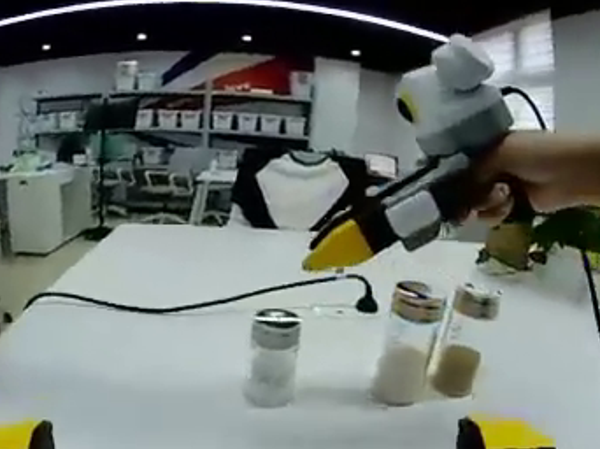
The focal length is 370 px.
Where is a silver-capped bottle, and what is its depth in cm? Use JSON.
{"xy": [272, 356], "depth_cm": 32.4}
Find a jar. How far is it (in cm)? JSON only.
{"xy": [407, 344], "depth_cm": 33.1}
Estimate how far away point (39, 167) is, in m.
3.210
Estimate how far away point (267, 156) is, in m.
1.299
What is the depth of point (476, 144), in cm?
20.5
